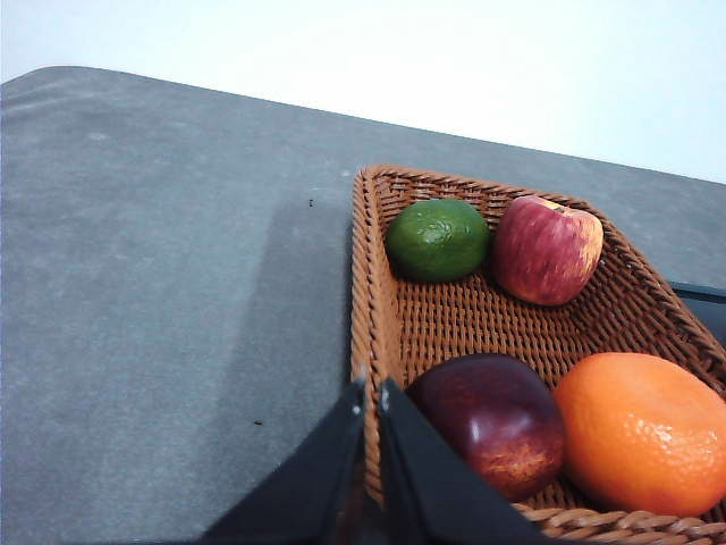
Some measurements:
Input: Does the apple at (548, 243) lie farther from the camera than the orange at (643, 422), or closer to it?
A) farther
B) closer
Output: A)
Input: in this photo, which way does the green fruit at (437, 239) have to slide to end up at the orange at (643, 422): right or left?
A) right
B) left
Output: A)
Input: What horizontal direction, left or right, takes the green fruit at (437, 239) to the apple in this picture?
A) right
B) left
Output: A)
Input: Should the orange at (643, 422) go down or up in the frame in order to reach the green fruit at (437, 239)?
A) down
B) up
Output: B)
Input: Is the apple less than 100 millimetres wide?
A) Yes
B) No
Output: A)
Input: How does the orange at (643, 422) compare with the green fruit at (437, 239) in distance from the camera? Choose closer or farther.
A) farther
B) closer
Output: B)
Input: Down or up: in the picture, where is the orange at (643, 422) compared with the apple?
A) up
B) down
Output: B)
